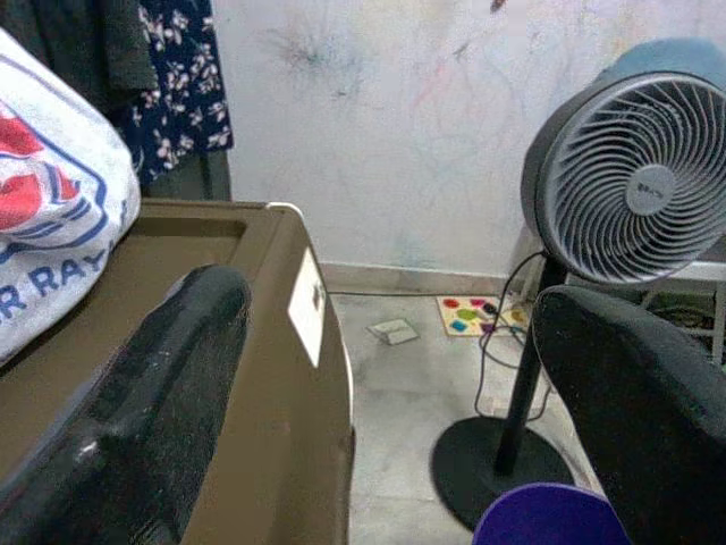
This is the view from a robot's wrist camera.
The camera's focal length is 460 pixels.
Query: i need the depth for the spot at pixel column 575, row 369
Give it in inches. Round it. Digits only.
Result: 3
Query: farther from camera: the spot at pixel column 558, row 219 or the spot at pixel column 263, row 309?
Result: spot at pixel column 558, row 219
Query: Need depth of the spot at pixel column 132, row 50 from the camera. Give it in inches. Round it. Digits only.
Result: 27
